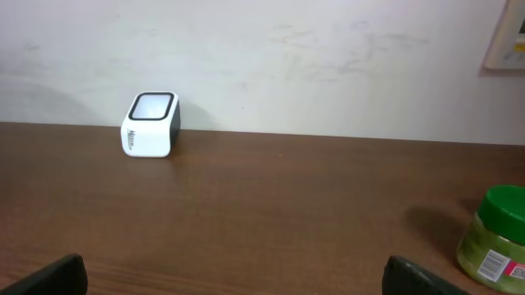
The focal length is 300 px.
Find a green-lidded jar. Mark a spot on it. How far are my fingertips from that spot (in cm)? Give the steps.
Where the fingertips would meet: pixel (230, 271), depth ≈ 9.5 cm
Green-lidded jar: pixel (496, 239), depth ≈ 26.5 cm
Forward = object depth - fingertip depth = 26.5 - 9.5 = 17.0 cm
Right of the fingertips ≈ 24.0 cm
Down from the fingertips ≈ 3.4 cm
Straight-line distance = √(forward² + right² + down²) = √(17.0² + 24.0² + 3.4²) = 29.6 cm
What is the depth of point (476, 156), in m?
0.534
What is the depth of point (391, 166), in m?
0.505
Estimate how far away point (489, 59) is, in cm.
53.0
